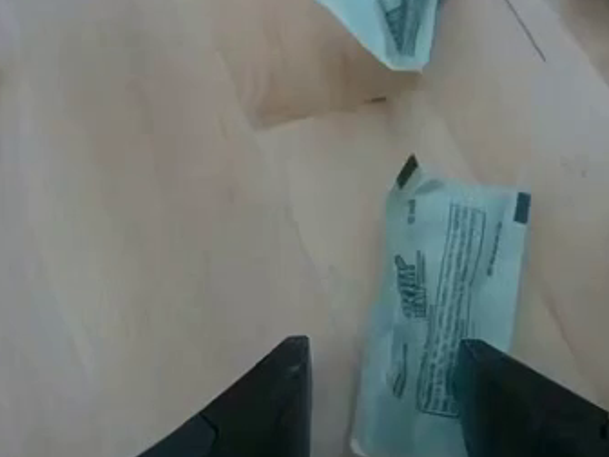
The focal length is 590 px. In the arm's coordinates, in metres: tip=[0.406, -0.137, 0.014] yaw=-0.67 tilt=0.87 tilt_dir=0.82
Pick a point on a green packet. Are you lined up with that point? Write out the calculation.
Green packet: pixel (455, 222)
Going straight down, the gripper lands at: (387, 366)
Gap right in the picture ≈ 0.015 m
Gap up in the picture ≈ 0.030 m
Picture right, in the arm's axes = (cos(yaw), sin(yaw)) = (cos(-0.67), sin(-0.67)) = (0.784, -0.621)
Picture up, in the arm's axes = (-sin(yaw), cos(yaw)) = (0.621, 0.784)
Move = gap right * picture right + gap up * picture up = 0.015 * (0.784, -0.621) + 0.030 * (0.621, 0.784) = (0.030, 0.014) m
New position = tip + move = (0.406, -0.137) + (0.030, 0.014) = (0.436, -0.123) m
Distance to move = sqrt(0.030^2 + 0.014^2) = 0.033 m
Lined up (within 0.02 m)? 0.033 >= 0.02, so no
